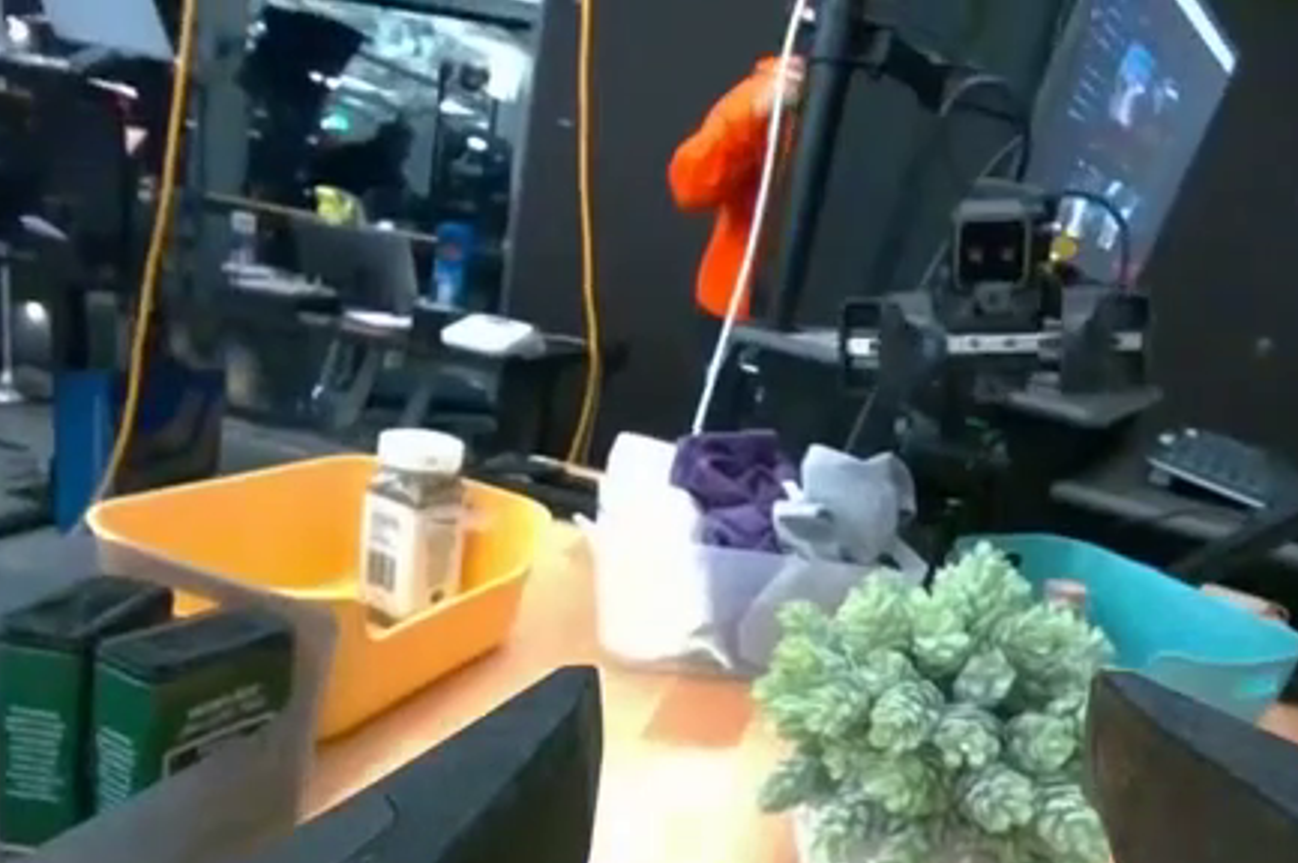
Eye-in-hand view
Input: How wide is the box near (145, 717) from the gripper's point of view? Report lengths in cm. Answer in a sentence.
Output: To grasp the box near (145, 717), the gripper must open about 4.5 centimetres.
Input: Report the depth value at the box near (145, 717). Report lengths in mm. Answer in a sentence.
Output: The camera is separated from the box near (145, 717) by 303 millimetres.
